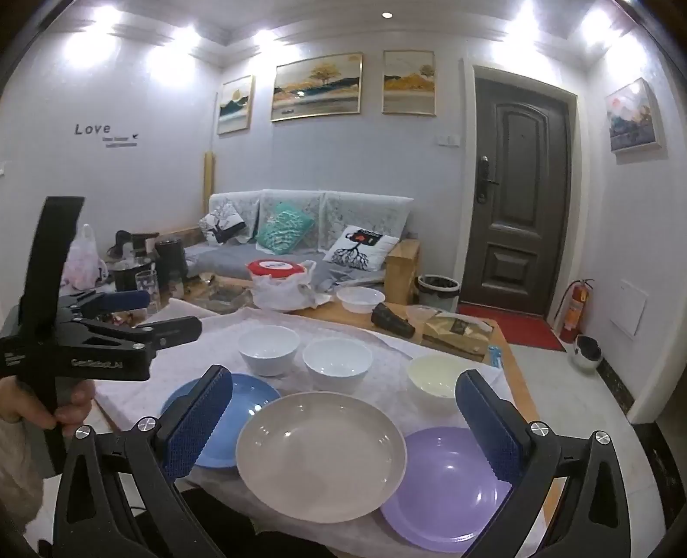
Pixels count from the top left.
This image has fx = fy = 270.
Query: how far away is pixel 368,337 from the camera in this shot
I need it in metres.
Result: about 0.566 metres
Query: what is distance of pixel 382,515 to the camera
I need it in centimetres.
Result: about 20.1 centimetres
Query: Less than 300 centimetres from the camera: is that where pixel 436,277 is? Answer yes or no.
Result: yes
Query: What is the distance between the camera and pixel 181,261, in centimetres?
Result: about 78.8 centimetres
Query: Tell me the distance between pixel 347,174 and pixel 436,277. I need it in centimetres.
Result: about 93.6 centimetres
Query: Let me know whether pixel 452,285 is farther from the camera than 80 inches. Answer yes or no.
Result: no
